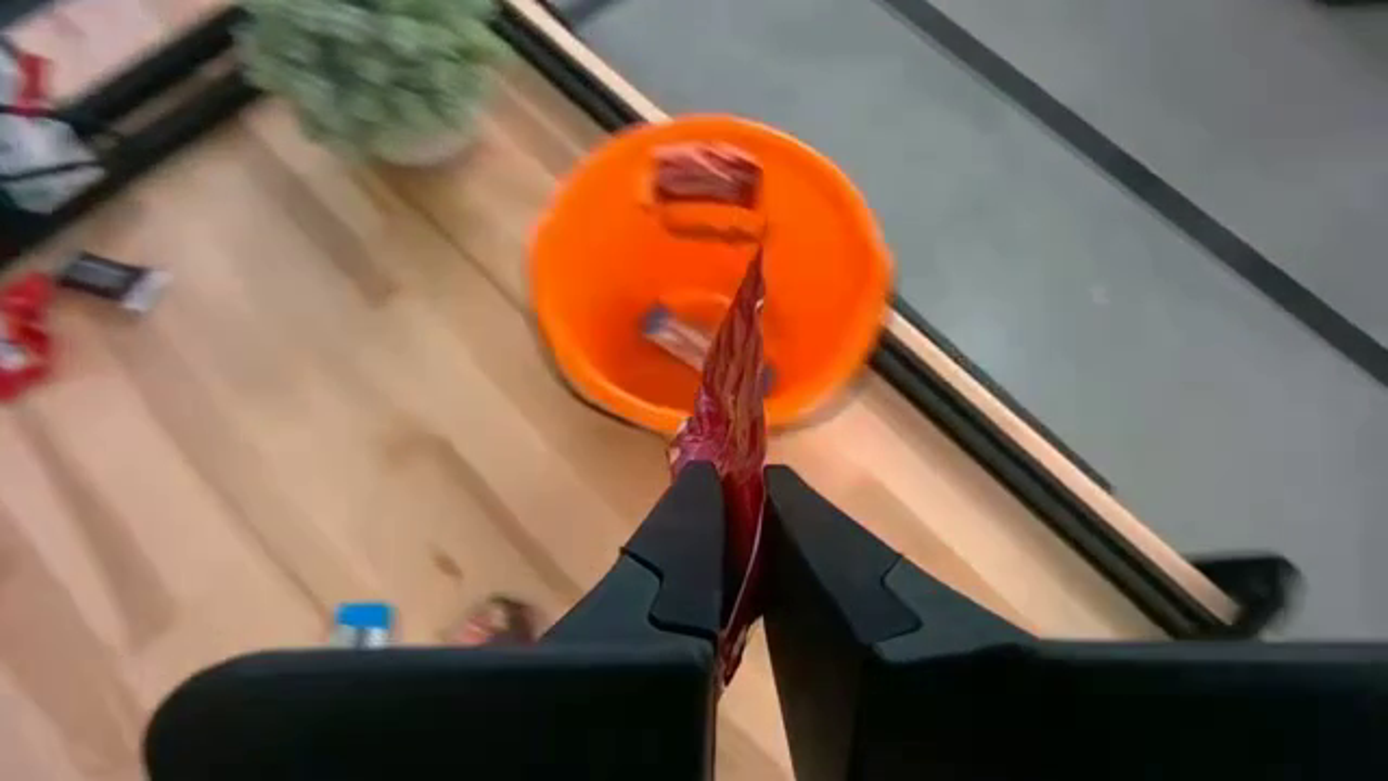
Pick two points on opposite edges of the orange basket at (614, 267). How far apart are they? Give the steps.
True span ≈ 16.7 cm
Edges: (531, 283), (890, 261)
Span in pixels = √((890 - 531)² + (283 - 261)²) = 360 px
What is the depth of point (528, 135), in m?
0.516
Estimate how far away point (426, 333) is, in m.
0.466
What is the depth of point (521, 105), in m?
0.525
